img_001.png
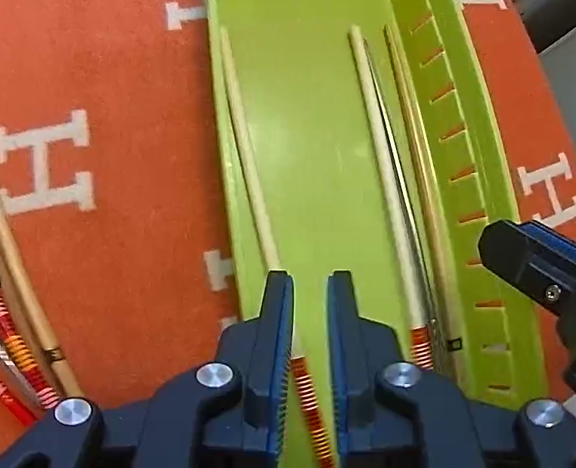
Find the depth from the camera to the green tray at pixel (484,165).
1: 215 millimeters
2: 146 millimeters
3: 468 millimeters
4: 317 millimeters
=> 1: 215 millimeters
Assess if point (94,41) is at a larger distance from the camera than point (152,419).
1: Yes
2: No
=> 1: Yes
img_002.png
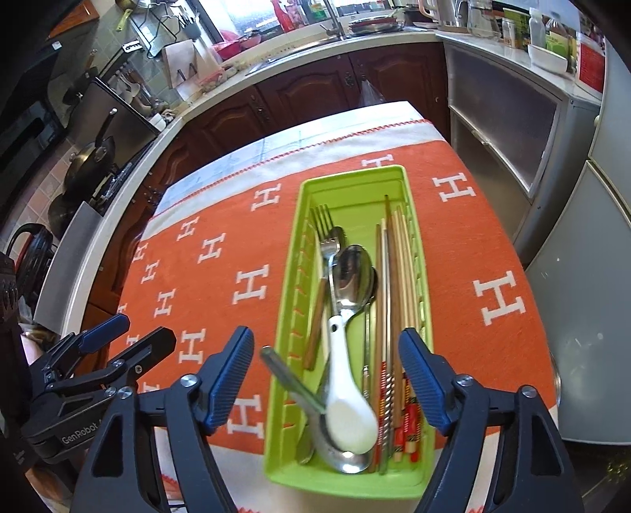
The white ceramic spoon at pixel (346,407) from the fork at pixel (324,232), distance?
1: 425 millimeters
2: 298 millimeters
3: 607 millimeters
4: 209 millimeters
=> 4: 209 millimeters
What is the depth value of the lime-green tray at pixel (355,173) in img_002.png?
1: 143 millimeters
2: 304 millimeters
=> 2: 304 millimeters
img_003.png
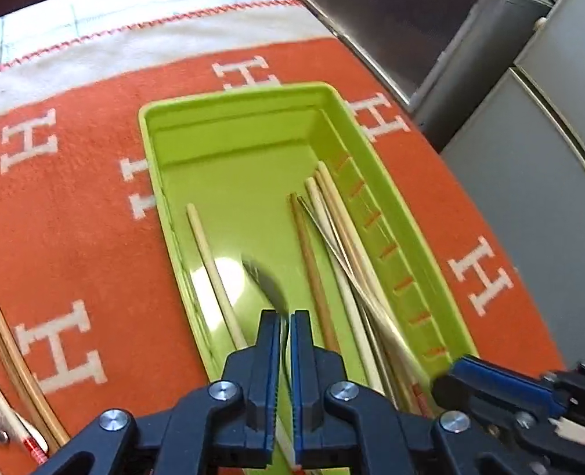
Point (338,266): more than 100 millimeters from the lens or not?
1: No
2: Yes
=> 2: Yes
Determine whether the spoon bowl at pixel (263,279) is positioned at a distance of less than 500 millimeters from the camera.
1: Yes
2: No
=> 1: Yes
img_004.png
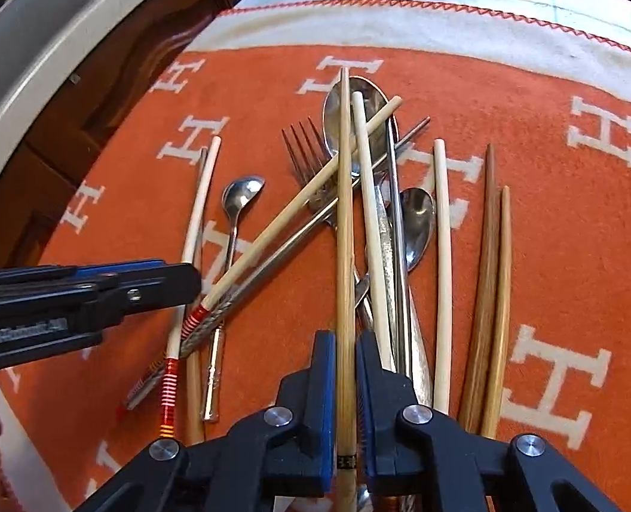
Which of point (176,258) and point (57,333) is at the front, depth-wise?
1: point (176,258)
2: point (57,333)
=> 2: point (57,333)
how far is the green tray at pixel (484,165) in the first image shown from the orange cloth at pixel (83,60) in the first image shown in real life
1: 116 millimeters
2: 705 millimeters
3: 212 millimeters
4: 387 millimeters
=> 3: 212 millimeters
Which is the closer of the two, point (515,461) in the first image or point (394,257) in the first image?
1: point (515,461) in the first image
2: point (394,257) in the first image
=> 1: point (515,461) in the first image
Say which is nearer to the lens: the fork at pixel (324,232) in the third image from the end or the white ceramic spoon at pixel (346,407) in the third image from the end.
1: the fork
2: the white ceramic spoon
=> 2: the white ceramic spoon
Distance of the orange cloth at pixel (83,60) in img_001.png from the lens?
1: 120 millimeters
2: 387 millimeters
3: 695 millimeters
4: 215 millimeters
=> 4: 215 millimeters
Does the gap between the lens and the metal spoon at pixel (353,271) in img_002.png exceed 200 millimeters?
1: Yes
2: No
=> 1: Yes
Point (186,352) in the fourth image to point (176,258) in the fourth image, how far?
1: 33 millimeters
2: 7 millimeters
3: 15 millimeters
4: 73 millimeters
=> 4: 73 millimeters
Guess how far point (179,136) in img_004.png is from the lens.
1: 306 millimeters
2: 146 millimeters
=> 1: 306 millimeters
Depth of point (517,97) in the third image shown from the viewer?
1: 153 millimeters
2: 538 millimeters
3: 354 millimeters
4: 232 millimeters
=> 2: 538 millimeters
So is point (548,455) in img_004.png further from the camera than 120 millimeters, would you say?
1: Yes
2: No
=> 2: No
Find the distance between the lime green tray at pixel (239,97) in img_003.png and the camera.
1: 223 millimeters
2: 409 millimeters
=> 1: 223 millimeters
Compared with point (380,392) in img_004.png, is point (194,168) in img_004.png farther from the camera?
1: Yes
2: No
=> 1: Yes
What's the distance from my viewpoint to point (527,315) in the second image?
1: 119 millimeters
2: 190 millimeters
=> 2: 190 millimeters
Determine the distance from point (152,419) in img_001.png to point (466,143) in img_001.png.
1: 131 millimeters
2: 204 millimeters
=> 2: 204 millimeters
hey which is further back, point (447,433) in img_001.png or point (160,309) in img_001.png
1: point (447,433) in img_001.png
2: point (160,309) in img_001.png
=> 2: point (160,309) in img_001.png
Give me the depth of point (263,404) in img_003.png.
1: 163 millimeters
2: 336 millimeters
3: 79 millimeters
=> 3: 79 millimeters
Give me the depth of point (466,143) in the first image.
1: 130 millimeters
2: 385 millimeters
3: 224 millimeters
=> 3: 224 millimeters
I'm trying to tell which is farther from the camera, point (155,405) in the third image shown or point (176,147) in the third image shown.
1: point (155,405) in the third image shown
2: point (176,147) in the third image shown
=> 2: point (176,147) in the third image shown
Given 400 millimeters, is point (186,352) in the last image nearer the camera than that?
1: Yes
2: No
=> 1: Yes
